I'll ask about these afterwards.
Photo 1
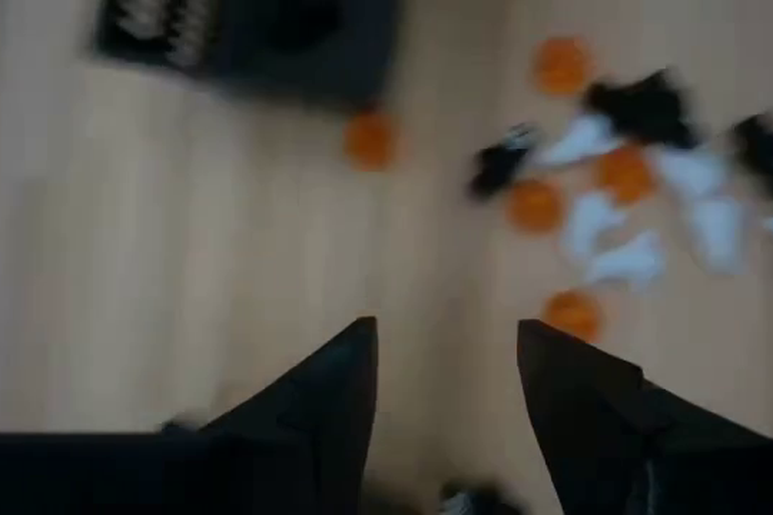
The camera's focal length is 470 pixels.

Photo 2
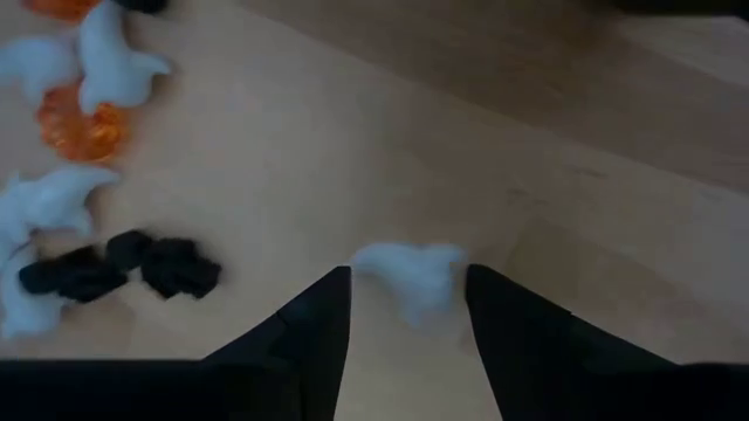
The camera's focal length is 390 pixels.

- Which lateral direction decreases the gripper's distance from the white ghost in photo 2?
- left
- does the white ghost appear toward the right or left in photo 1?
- right
